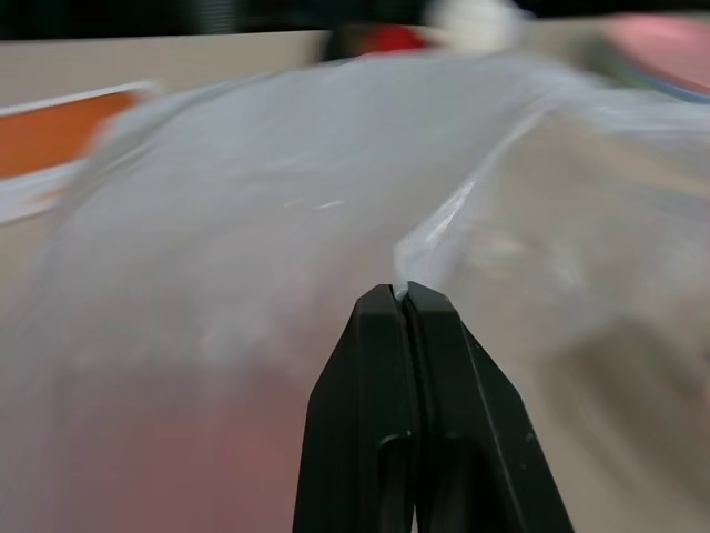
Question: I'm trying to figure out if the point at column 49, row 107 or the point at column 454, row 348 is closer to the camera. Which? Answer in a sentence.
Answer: The point at column 454, row 348 is nearer.

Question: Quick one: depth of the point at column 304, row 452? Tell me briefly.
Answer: Roughly 2.2 inches.

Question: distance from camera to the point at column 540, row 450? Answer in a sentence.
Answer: It's about 2.2 inches away.

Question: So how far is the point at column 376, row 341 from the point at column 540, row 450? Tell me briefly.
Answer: Estimated: 1.0 inches.

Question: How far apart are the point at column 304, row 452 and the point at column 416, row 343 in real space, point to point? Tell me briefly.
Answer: roughly 0.9 inches

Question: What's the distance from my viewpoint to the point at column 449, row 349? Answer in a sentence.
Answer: The point at column 449, row 349 sits about 2.6 inches away.

